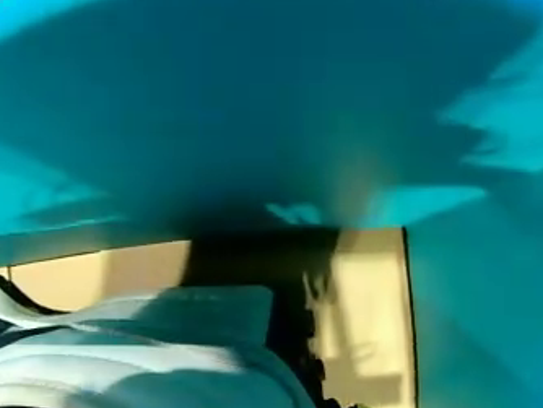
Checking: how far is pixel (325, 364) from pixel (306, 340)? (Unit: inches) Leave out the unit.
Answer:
0.6
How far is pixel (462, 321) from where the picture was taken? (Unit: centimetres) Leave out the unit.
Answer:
10.2
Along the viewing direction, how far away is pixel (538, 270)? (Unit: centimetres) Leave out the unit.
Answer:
6.5
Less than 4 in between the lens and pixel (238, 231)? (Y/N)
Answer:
N.
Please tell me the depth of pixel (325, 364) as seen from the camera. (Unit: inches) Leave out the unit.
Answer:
5.6
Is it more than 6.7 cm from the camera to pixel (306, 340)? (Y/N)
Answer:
Y.
